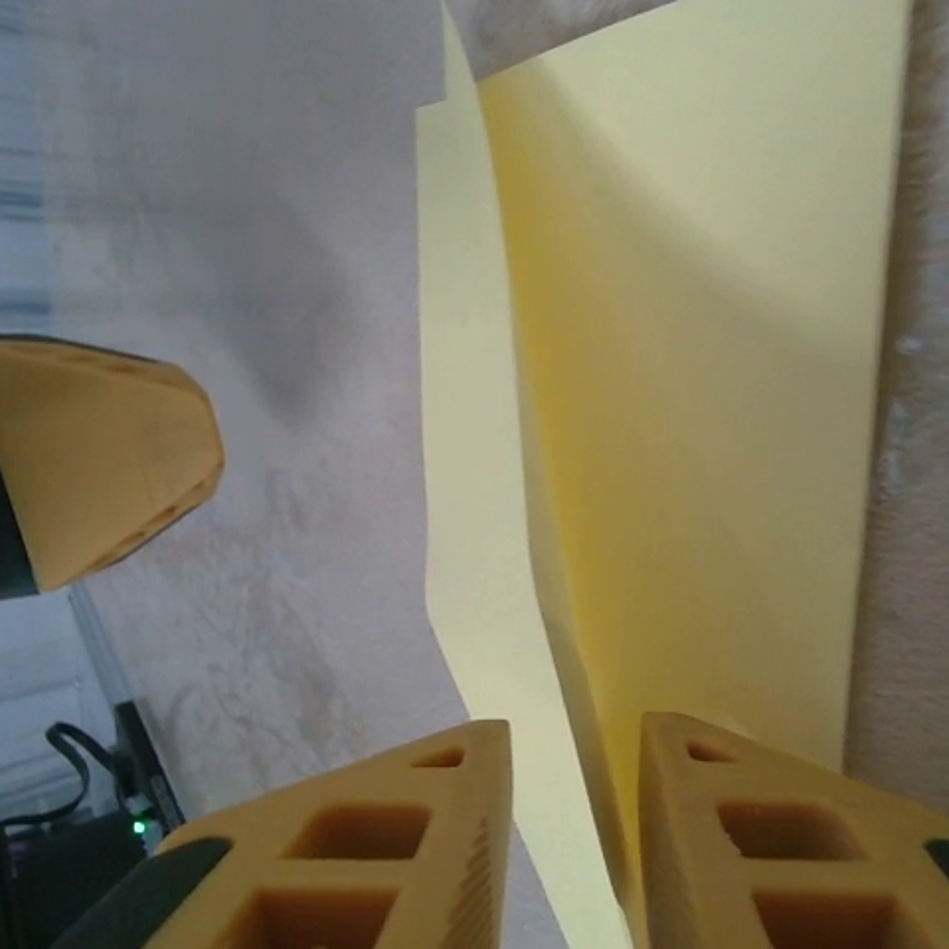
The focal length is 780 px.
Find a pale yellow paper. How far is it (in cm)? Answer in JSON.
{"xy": [483, 602], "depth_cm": 15.1}
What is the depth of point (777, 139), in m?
0.089
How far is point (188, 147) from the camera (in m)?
0.251
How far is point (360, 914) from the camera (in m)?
0.060
